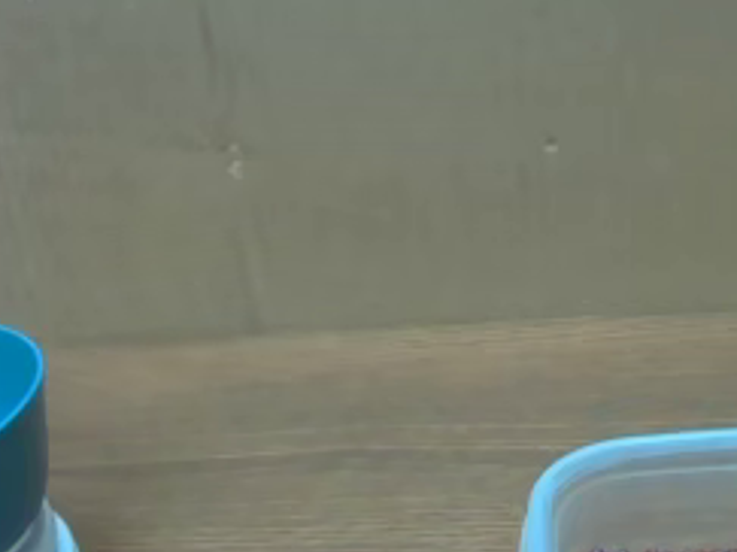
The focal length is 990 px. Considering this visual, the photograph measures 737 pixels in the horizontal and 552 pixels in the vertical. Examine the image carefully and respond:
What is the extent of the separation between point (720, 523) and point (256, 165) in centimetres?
37.3

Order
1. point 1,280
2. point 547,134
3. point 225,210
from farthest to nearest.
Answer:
point 1,280 → point 225,210 → point 547,134

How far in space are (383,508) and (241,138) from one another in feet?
0.858

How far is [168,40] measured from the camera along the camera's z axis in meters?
0.596

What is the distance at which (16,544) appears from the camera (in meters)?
0.358

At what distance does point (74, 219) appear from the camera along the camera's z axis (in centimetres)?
64.7

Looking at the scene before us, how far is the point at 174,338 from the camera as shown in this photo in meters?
0.665

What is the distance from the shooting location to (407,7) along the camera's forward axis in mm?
567

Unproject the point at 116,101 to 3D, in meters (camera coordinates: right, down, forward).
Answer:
(-0.147, -0.102, 0.614)

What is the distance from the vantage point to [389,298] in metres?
0.635

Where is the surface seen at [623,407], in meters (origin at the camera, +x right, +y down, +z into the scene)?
(0.135, 0.070, 0.506)

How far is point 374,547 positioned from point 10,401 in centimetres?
16.0

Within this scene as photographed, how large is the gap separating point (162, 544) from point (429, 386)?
17.8cm

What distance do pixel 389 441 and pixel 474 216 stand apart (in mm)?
169

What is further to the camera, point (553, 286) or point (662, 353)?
point (553, 286)

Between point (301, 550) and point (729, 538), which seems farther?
point (301, 550)

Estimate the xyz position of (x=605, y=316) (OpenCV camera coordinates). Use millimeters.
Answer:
(152, 26, 617)

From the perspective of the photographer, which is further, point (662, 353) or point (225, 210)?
point (225, 210)

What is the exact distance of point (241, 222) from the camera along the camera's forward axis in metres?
0.631

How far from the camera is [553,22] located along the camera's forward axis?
0.559 metres

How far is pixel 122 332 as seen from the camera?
0.672 meters

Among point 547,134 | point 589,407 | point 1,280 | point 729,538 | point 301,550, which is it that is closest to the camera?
point 729,538

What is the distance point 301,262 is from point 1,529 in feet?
1.031
